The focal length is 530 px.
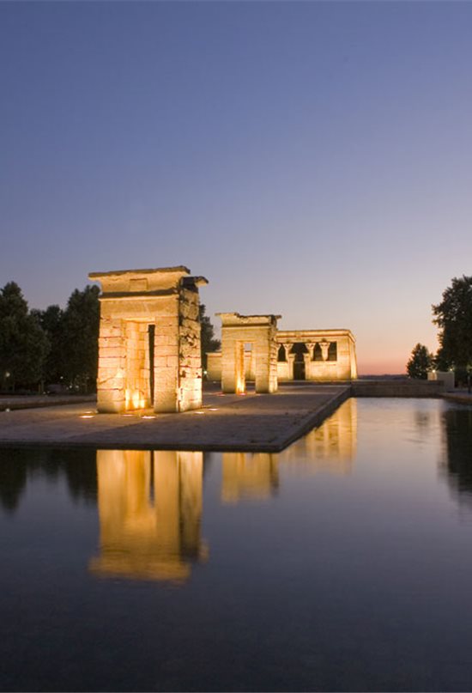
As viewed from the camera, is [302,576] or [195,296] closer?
[302,576]

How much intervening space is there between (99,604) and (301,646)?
1342 mm

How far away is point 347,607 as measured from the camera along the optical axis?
337 centimetres

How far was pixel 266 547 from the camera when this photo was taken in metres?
4.52

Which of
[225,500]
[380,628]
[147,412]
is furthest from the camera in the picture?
[147,412]

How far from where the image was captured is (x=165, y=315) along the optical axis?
1772cm

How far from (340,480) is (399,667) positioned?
4.54m

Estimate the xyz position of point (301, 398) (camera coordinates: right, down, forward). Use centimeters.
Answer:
(306, 240, 2489)

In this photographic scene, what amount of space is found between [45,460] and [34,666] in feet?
21.1

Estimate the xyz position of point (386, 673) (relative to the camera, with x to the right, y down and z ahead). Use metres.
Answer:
(0.75, 1.63, 2.66)

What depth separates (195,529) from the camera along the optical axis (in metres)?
5.05

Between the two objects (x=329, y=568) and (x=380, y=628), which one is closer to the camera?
(x=380, y=628)

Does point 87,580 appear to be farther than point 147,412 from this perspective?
No

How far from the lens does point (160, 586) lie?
371 cm

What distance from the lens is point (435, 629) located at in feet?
10.1

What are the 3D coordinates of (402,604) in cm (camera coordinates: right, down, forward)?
(107, 165, 341)

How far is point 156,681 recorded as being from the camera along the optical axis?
2.60 metres

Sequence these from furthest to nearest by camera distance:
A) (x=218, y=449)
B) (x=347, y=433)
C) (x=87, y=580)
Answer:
(x=347, y=433), (x=218, y=449), (x=87, y=580)

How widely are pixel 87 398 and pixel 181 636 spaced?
92.1 ft

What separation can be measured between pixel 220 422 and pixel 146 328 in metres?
7.23

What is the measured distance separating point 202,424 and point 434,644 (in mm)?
10531

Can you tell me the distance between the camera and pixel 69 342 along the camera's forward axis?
4066 centimetres

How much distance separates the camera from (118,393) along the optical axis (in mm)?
17875
